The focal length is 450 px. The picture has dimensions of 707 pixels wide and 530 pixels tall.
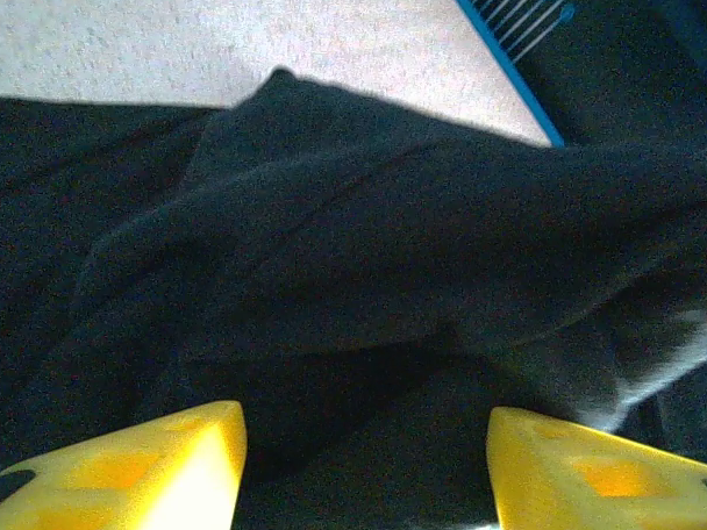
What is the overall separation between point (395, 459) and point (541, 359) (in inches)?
1.54

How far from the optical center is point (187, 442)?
2.85 inches

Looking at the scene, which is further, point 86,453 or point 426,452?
point 426,452

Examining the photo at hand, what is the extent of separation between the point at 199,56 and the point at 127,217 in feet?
0.568

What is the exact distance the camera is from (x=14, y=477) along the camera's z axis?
0.208 feet

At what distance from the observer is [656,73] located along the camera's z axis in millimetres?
555

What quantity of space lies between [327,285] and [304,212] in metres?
0.018

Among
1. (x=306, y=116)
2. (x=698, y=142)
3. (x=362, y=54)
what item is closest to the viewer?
(x=306, y=116)

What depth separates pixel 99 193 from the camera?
27.9 cm

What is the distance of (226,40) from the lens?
1.303 feet

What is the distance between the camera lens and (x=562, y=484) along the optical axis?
61mm

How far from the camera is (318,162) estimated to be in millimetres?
107

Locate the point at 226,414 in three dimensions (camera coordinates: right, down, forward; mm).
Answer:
(-23, 28, 84)

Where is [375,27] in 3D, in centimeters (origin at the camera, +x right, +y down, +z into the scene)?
(2.5, -27.3, 51.5)

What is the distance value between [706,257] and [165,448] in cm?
9.0

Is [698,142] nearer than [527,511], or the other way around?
[527,511]

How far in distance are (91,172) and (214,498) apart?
265mm

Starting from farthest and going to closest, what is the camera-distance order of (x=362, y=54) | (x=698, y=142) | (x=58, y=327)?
(x=698, y=142), (x=362, y=54), (x=58, y=327)

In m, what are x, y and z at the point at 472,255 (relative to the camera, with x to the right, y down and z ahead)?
(0.023, -0.002, 0.087)

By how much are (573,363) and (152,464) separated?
0.075m

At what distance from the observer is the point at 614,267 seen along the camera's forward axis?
0.075 m

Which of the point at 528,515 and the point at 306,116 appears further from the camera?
the point at 306,116

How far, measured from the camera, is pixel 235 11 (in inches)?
16.33
